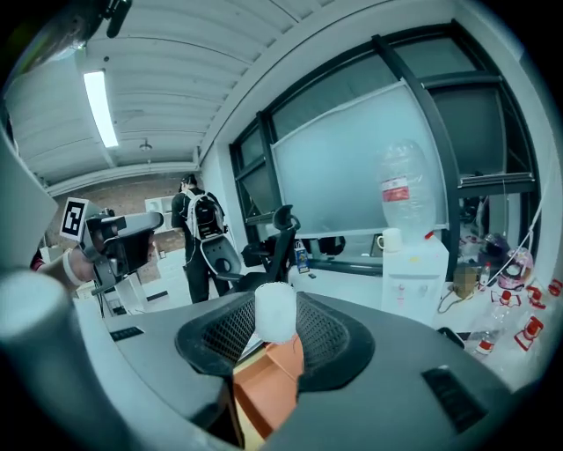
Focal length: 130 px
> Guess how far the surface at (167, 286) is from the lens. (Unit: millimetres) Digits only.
1904
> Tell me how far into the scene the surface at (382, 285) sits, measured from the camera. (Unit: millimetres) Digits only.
892
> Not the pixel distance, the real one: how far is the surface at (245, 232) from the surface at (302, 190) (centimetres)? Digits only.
132.0
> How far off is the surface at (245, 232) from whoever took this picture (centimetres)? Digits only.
233.2
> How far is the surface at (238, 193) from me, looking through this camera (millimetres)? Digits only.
2262
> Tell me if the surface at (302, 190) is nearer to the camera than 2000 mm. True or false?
True.
